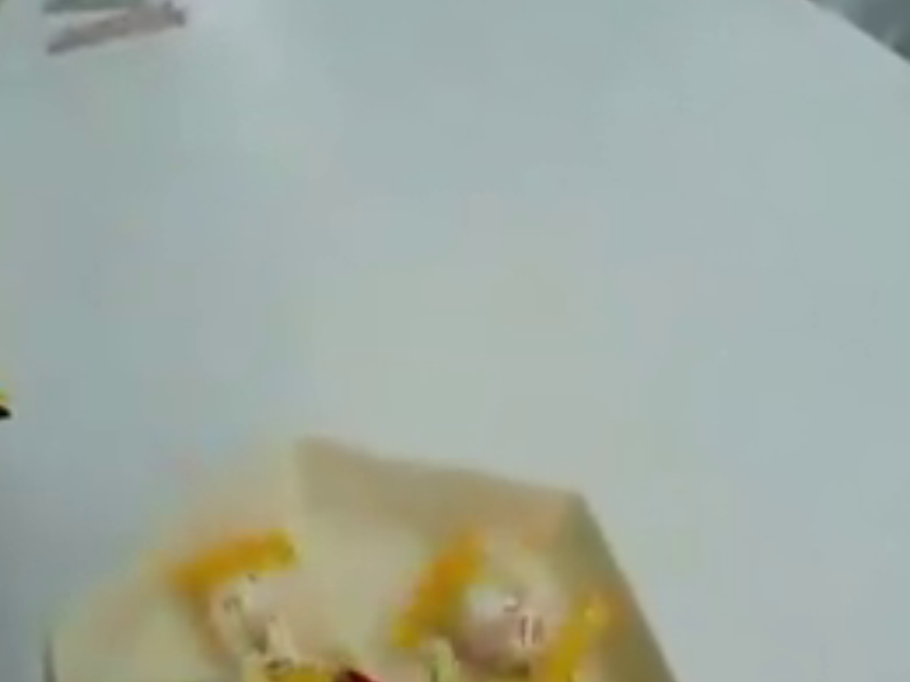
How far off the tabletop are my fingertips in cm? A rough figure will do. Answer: The tips are 13 cm up.
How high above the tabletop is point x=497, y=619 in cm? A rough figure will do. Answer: Its height is 4 cm.
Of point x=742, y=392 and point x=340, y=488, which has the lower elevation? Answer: It's point x=742, y=392.
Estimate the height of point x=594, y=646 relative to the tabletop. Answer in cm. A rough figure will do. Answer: Its height is 2 cm.
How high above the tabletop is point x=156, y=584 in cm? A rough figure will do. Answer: It's 2 cm up.
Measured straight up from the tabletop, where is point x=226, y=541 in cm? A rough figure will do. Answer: Its height is 2 cm.
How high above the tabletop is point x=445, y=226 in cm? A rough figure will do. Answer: It's 0 cm up.
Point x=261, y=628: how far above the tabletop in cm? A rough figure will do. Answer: Its height is 2 cm.
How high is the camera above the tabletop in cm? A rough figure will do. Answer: It's 26 cm up.
